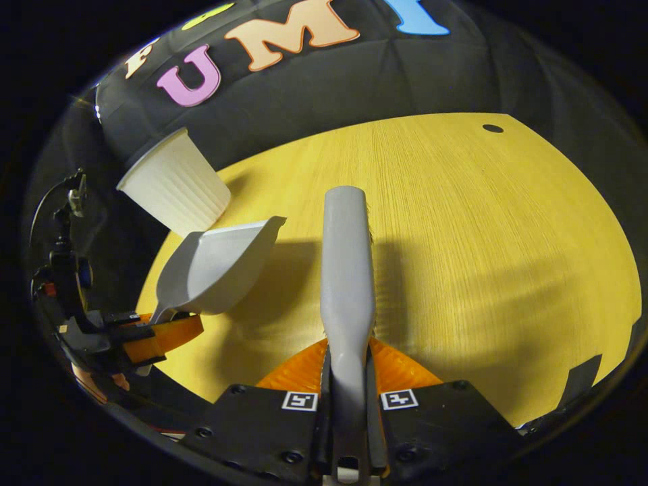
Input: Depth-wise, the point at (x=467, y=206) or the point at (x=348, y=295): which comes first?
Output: The point at (x=348, y=295).
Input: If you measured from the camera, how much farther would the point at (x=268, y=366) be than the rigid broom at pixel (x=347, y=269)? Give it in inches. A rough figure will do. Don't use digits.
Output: Three inches.
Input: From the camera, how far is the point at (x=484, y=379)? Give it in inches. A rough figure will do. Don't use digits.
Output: Four inches.
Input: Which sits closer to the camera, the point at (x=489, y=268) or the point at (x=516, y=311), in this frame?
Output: The point at (x=516, y=311).
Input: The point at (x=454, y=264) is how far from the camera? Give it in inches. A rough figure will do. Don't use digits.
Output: Seven inches.
